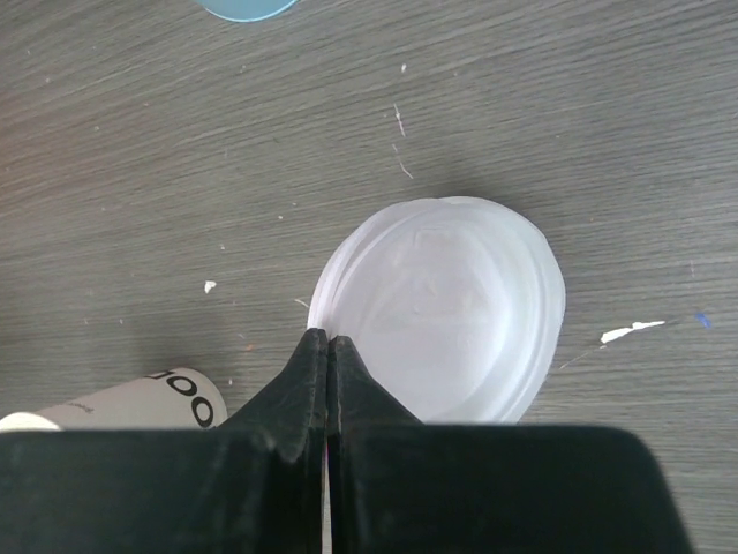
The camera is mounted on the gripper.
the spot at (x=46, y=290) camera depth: 358 mm
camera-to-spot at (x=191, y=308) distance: 316 mm
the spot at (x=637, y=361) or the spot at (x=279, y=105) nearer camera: the spot at (x=637, y=361)
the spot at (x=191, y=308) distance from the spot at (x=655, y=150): 267 mm
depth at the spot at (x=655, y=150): 221 mm
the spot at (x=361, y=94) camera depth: 259 mm
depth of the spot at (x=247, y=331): 305 mm
